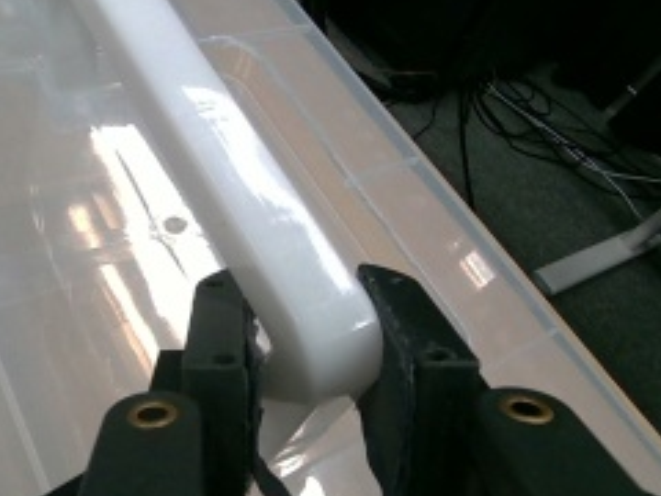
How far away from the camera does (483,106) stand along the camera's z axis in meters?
1.81

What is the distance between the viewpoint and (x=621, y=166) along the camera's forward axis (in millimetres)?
1857

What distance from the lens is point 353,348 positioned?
89mm

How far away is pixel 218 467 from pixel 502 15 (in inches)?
63.45

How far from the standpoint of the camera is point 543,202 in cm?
164.4

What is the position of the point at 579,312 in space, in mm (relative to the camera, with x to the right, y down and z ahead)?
(566, 151, 1454)

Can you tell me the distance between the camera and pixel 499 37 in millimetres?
1616

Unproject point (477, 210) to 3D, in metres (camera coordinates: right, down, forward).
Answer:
(0.354, -0.090, 1.532)

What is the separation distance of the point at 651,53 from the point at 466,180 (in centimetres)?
72.7

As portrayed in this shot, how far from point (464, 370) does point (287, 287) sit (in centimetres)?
2.7

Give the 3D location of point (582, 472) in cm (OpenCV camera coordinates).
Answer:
(2.5, 2.3, 6.3)

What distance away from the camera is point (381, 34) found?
64.35 inches

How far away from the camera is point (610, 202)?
1.75m

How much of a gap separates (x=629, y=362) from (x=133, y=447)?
153.7cm

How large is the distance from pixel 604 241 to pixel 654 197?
29.7cm

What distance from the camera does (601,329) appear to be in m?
1.45

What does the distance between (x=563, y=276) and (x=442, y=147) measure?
1.455 feet

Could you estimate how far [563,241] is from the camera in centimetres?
157.9
